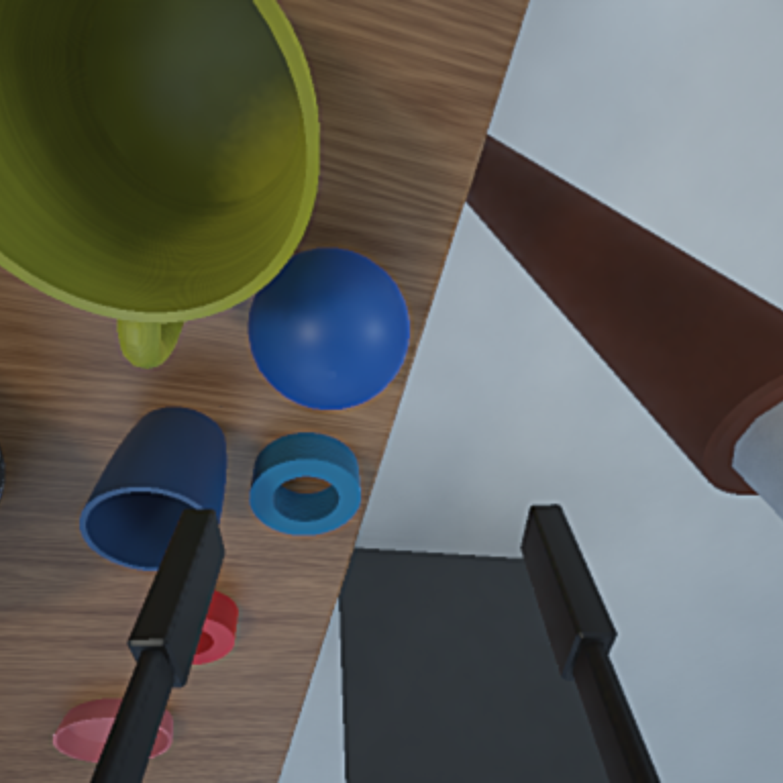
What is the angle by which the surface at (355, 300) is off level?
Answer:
51 deg
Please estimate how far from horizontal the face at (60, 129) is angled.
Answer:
86 deg
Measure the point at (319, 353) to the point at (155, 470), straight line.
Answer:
85 mm
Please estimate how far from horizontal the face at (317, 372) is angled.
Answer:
9 deg
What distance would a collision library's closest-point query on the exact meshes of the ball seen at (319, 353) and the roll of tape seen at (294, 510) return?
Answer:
44 mm
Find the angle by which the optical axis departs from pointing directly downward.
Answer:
36 deg
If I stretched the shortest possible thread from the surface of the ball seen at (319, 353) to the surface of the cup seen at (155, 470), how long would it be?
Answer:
50 mm
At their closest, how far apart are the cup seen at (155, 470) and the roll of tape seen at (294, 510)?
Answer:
12 mm
